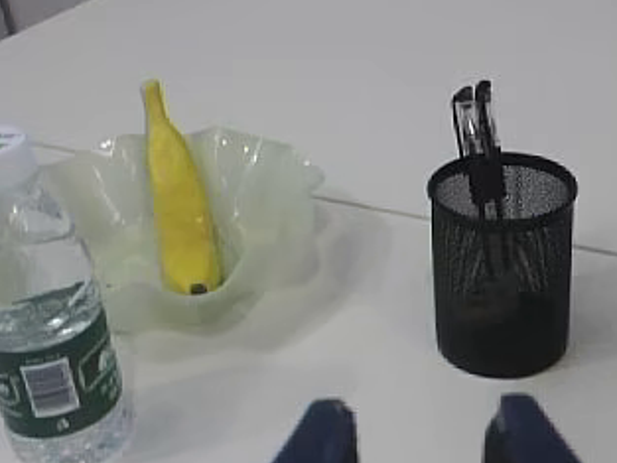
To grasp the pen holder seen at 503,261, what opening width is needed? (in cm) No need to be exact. A gripper closing on the pen holder seen at 503,261 needs an opening of about 8cm.
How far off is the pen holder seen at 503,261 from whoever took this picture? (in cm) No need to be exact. The camera is separated from the pen holder seen at 503,261 by 51cm.
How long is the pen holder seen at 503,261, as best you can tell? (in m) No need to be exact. The longest visible dimension of the pen holder seen at 503,261 is 0.13m.
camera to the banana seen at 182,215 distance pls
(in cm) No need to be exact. The banana seen at 182,215 is at a depth of 66cm.
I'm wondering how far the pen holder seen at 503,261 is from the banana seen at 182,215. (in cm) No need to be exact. Measured in 3D, the distance from the banana seen at 182,215 to the pen holder seen at 503,261 is 26cm.
